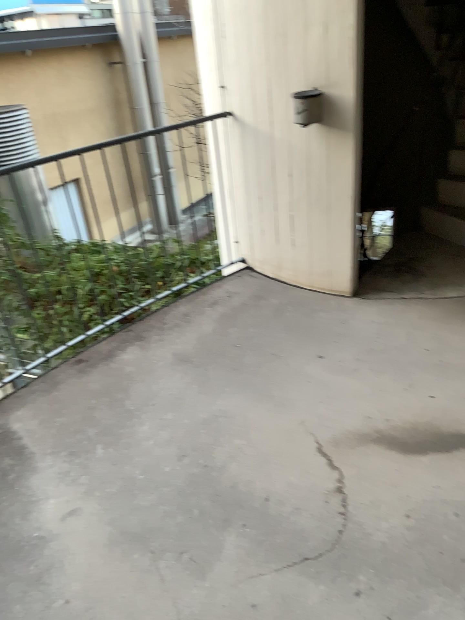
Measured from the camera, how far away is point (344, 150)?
107 inches

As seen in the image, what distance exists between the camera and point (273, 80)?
2.76 m

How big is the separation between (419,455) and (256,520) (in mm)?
669

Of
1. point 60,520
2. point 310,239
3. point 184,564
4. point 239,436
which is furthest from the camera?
point 310,239

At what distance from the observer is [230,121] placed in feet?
10.3

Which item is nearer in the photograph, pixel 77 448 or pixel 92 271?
pixel 77 448

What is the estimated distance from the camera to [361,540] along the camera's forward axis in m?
1.64

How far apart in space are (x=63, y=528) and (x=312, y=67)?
235 centimetres

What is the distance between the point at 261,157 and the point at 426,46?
1.90 m

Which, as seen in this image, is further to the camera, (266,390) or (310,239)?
(310,239)

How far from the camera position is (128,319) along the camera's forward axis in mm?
3066

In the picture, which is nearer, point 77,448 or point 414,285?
point 77,448

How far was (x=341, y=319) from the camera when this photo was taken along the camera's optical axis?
2.87m

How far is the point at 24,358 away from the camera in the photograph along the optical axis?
2.63 metres

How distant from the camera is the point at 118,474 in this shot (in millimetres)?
1980

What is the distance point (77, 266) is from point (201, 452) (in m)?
1.33

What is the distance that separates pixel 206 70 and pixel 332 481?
2.54 meters

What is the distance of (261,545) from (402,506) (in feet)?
1.62

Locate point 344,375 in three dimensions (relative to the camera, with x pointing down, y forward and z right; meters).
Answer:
(0.34, 2.42, 0.53)

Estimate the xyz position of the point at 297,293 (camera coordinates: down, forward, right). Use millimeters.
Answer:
(-63, 3189, 410)

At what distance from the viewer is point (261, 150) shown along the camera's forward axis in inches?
119

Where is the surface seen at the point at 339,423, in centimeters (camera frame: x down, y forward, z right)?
(50, 213, 44)

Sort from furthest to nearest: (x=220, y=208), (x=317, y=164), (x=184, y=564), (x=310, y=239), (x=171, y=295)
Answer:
(x=220, y=208) → (x=171, y=295) → (x=310, y=239) → (x=317, y=164) → (x=184, y=564)
